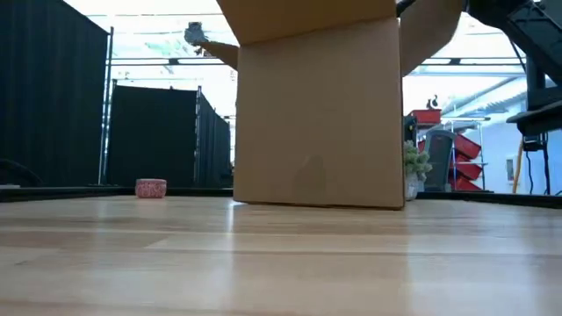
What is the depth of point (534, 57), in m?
0.43
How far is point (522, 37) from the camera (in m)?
0.43
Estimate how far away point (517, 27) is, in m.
0.42
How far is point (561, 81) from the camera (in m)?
0.41
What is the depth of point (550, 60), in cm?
40.4
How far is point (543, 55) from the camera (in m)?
0.41
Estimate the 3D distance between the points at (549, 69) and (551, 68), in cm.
0.9
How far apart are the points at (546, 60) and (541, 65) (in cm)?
2.1
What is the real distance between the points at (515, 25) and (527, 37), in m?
0.03
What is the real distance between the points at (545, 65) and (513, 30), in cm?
7.0
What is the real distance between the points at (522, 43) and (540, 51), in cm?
3.3
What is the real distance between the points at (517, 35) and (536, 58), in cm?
4.4
